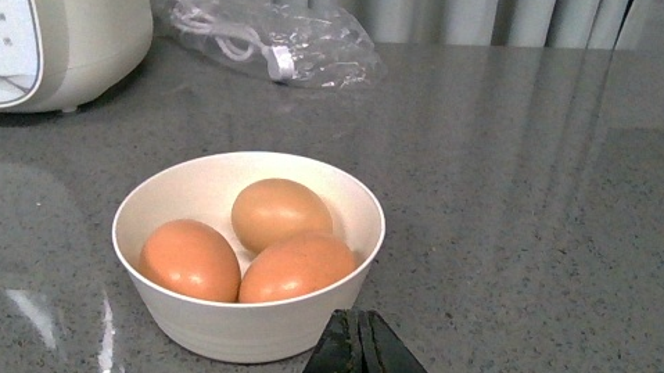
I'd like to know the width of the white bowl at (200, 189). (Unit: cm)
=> My estimate is 10.8 cm.
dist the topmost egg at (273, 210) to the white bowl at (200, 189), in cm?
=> Somewhere around 4.6 cm.
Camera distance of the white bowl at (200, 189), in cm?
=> That's 28.6 cm.
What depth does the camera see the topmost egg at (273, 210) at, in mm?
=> It's about 263 mm away.
